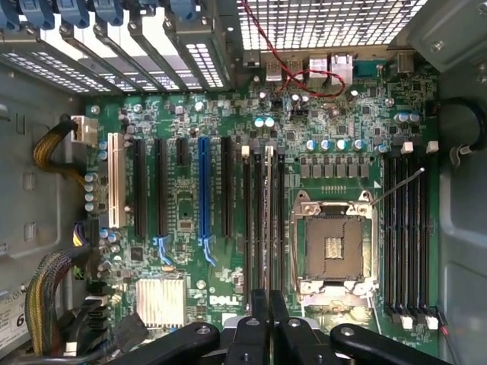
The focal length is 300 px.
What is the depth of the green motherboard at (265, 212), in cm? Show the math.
Real size: about 32.1 cm
Endpoints: (88, 214), (437, 211)
Size in the image = sqrt((437 - 88)^2 + (214 - 211)^2) = 349 px
Distance = focal length * real size / size in the image = 300 * 32.1 / 349 = 27.6 cm
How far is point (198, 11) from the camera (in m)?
0.163
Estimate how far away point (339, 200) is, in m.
0.269
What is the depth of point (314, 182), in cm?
27.1
